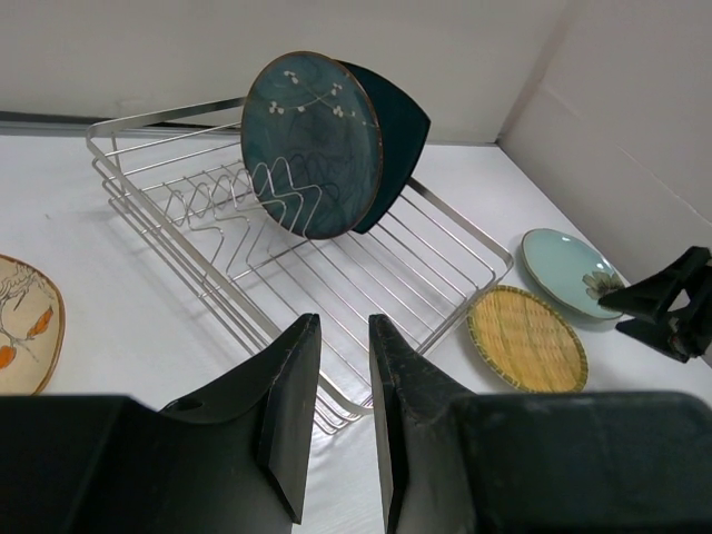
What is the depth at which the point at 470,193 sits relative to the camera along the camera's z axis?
824 mm

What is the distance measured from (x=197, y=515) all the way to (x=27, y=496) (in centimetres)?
2.7

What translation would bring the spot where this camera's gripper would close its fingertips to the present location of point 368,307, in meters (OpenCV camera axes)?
(0.018, 0.027, 0.397)

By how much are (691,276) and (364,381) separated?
0.400 metres

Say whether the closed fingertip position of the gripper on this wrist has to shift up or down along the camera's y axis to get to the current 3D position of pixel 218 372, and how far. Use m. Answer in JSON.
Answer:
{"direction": "down", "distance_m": 0.081}

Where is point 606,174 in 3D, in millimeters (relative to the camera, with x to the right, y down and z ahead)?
(495, -198, 863)

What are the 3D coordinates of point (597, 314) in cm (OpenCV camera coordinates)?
(38.0, 6.5, 68.9)

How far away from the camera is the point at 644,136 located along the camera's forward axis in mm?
793

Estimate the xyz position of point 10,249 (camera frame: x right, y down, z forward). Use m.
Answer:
(-0.354, -0.024, 0.436)

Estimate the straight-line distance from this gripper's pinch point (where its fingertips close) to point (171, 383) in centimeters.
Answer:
31.6

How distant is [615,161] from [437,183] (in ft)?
1.191

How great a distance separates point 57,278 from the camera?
1.419 feet

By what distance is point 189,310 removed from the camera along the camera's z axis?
0.458 meters

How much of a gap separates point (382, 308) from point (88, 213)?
364 mm

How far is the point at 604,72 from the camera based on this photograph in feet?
2.732

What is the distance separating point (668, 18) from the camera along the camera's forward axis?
2.395 feet

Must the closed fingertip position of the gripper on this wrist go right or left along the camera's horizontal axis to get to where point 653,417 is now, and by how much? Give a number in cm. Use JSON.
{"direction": "right", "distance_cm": 2.8}

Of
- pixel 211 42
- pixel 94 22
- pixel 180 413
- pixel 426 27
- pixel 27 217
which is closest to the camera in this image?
pixel 180 413

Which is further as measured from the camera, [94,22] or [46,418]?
[94,22]

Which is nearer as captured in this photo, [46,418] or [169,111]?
[46,418]

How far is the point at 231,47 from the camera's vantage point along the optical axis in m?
0.614

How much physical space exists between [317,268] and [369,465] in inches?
9.78

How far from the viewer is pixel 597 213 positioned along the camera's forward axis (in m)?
0.890

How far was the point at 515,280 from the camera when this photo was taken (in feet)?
2.249

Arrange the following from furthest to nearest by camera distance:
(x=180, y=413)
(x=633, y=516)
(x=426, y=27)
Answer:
(x=426, y=27)
(x=180, y=413)
(x=633, y=516)

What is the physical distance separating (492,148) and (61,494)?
1.055 metres

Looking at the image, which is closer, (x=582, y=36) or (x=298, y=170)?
(x=298, y=170)
